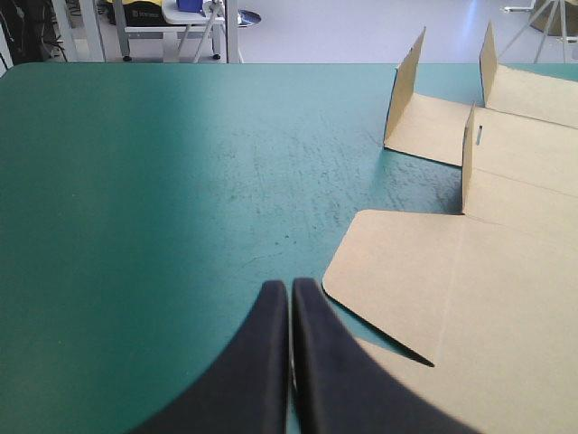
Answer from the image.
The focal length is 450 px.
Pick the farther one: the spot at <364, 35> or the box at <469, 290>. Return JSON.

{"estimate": "spot at <364, 35>"}

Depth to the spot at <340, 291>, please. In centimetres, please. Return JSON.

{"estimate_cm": 36.4}

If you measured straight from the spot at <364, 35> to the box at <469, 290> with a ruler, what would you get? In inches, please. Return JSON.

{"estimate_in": 121.1}

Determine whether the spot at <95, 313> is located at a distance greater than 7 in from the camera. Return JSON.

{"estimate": true}

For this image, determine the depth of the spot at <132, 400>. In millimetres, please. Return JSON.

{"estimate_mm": 284}

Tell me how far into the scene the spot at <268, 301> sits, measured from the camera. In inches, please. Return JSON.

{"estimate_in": 4.0}

